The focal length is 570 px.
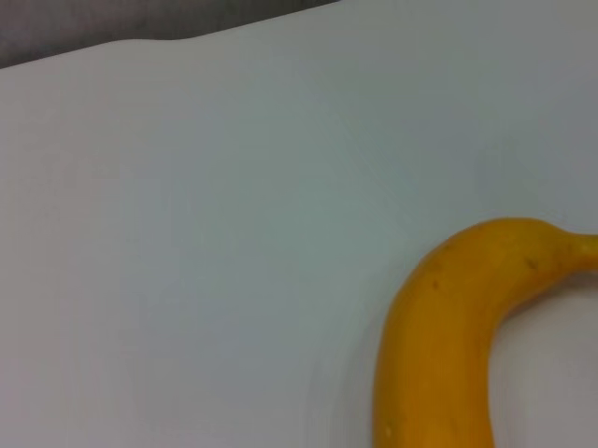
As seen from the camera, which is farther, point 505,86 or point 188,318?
point 505,86

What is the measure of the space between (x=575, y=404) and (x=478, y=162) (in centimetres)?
14.5

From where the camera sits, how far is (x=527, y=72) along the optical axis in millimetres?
378

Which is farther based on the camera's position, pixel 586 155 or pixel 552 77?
pixel 552 77

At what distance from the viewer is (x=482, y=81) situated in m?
0.374

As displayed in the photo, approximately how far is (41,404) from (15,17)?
0.977ft

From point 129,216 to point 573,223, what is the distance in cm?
22.8

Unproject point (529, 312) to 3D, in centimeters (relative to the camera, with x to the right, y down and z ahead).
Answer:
(10.2, 3.7, 24.8)

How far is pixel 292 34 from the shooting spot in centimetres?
43.8

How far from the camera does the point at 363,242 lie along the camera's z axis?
28.4cm

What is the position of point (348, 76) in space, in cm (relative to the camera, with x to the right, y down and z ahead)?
(3.9, -10.4, 39.3)

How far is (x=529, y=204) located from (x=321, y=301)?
0.397 feet

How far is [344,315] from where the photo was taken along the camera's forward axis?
10.01 inches

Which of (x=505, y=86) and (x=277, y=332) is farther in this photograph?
(x=505, y=86)

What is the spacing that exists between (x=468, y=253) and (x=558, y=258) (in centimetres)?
3.8

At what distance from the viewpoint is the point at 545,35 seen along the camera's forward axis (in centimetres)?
40.8

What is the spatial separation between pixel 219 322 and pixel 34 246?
11.6cm

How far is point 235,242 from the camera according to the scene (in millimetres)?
291

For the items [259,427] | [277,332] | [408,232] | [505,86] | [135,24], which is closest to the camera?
[259,427]

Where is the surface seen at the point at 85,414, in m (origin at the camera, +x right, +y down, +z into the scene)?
(-0.084, 0.076, 0.232)

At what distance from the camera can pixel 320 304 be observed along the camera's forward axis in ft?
0.851

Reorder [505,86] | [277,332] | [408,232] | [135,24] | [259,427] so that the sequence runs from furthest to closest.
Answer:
[135,24], [505,86], [408,232], [277,332], [259,427]

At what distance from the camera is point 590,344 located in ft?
0.770
